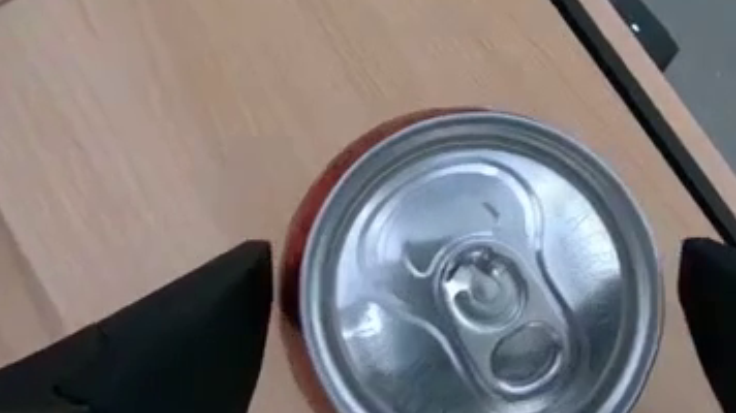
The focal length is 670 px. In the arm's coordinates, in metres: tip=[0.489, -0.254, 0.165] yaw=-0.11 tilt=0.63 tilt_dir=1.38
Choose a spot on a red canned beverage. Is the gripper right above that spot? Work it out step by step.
Red canned beverage: pixel (478, 292)
Where the gripper would land: (484, 260)
Gap right in the image: about -0.002 m
Gap up in the image: about -0.006 m
Image right, in the arm's axes = (cos(yaw), sin(yaw)) = (cos(-0.11), sin(-0.11)) = (0.994, -0.110)
Image up, in the arm's axes = (-sin(yaw), cos(yaw)) = (0.110, 0.994)
Move = gap right * image right + gap up * image up = -0.002 * (0.994, -0.110) + (-0.006) * (0.110, 0.994) = (-0.003, -0.006) m
New position = tip + move = (0.489, -0.254) + (-0.003, -0.006) = (0.486, -0.260) m
Length of the move = sqrt((-0.003)^2 + (-0.006)^2) = 0.007 m
Lined up (within 0.02 m)? 0.007 < 0.02, so yes
